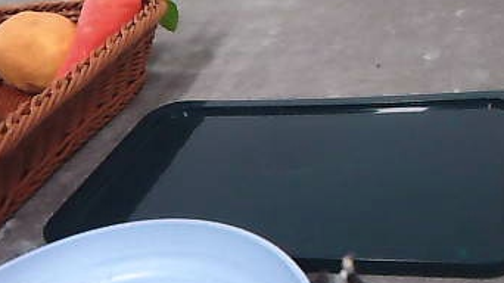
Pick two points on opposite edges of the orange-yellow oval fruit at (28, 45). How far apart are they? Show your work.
Real size ≈ 5.9 cm
Edges: (10, 82), (45, 12)
Size in pixels = sqrt((45 - 10)^2 + (82 - 12)^2) = 78 px
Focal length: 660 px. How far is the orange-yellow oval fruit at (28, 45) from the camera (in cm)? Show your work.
Depth = focal length * real size / size in pixels = 660 * 5.9 / 78 = 49.9 cm
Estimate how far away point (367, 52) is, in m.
0.523
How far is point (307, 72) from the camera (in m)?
0.510
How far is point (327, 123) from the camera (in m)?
0.432
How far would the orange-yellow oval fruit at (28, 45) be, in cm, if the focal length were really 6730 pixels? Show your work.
Depth = focal length * real size / size in pixels = 6730 * 5.9 / 78 = 509.1 cm
